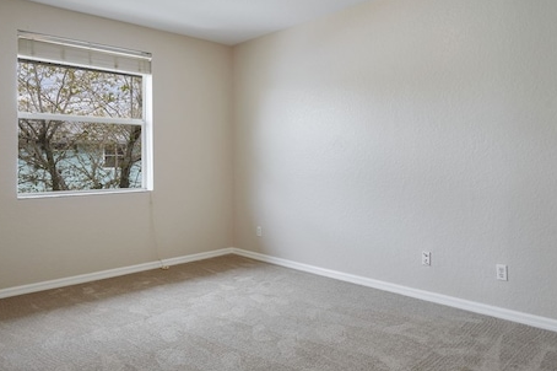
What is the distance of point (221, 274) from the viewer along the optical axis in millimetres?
4378

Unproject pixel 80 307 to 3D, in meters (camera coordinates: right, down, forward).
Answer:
(-1.55, 0.95, 3.47)

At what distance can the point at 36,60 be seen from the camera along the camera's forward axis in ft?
12.9

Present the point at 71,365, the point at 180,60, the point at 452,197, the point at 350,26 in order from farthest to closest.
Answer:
1. the point at 180,60
2. the point at 350,26
3. the point at 452,197
4. the point at 71,365

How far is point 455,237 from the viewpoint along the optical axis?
10.8 ft

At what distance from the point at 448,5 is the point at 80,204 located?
147 inches

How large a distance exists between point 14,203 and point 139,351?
79.1 inches

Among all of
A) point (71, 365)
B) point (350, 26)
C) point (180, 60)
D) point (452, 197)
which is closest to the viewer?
point (71, 365)

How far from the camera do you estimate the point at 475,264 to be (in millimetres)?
3193

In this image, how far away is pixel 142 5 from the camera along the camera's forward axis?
3.87 metres

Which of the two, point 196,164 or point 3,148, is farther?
point 196,164

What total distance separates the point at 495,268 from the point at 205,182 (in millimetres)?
3235

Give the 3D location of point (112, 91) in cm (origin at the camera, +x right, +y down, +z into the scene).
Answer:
(-174, -99, 448)

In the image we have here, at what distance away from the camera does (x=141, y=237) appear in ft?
15.1

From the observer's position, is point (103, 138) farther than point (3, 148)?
Yes

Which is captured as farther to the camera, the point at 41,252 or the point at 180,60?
the point at 180,60

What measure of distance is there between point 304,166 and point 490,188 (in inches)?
75.0

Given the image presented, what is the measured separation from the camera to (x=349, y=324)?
3.01 m

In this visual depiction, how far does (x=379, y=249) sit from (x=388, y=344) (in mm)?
1249

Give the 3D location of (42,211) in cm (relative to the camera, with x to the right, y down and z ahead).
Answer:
(-212, 23, 393)

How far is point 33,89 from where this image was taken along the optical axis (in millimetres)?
3961

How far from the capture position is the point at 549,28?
2712mm

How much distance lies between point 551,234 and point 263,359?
2.04 m
